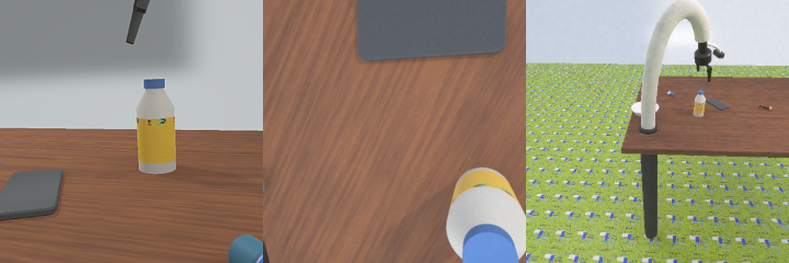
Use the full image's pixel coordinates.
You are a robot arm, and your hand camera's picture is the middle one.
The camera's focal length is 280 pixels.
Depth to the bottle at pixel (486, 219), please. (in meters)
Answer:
0.17 meters.
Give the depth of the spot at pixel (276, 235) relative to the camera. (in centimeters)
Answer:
35 centimeters.
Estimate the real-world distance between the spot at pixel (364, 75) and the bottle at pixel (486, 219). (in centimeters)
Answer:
20 centimeters.
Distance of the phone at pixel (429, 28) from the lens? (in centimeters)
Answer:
28 centimeters.
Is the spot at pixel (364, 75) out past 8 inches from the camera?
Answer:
Yes.
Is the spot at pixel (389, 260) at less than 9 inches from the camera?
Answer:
No.
